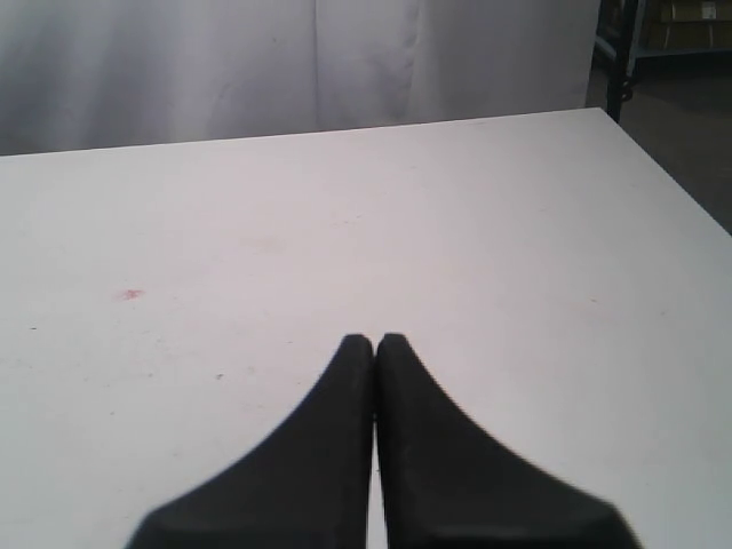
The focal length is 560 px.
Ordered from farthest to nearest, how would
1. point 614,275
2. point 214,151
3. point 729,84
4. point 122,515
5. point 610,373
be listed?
point 729,84
point 214,151
point 614,275
point 610,373
point 122,515

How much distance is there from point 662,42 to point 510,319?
2.51 meters

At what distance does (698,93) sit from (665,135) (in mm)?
457

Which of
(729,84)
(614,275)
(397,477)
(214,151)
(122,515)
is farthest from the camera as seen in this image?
(729,84)

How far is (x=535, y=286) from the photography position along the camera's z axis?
1.344ft

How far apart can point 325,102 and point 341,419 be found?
2.368 ft

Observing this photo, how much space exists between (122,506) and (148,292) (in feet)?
0.58

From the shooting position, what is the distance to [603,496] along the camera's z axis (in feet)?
0.92

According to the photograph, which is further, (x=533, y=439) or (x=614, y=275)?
(x=614, y=275)

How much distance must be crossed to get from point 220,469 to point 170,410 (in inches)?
2.23

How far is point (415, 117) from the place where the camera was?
782 millimetres

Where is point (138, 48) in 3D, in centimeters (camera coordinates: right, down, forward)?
(-29.0, -26.0, 73.2)

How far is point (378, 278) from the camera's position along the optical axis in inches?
16.90

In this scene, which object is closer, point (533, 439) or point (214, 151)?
point (533, 439)

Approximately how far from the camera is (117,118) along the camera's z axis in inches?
30.77

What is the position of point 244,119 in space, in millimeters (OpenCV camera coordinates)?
(-165, -180, 776)

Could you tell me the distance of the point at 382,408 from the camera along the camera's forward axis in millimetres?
99

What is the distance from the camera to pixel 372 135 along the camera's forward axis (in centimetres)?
63.6

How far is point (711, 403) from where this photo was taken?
1.049ft

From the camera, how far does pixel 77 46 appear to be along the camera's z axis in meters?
0.73

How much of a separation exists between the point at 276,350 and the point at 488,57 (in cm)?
54.4

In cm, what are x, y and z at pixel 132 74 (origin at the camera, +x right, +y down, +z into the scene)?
(-30.6, -23.2, 74.9)

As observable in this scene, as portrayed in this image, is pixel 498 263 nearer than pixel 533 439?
No
